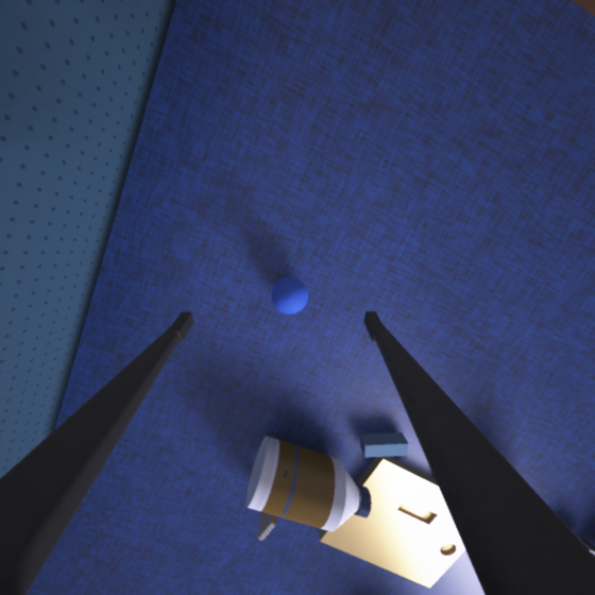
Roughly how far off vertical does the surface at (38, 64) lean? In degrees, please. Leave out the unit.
0
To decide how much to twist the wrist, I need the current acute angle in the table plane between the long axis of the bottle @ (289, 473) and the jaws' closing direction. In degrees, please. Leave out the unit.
22
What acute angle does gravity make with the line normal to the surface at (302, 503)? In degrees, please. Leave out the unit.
19
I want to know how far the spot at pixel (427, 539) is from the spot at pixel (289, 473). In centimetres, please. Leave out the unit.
26.8
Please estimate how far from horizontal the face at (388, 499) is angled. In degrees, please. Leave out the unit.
0
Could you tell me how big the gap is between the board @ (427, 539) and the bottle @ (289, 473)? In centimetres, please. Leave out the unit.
1.1
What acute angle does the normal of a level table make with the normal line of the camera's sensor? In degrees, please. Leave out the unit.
12
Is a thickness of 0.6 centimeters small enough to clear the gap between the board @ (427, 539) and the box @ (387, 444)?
Yep
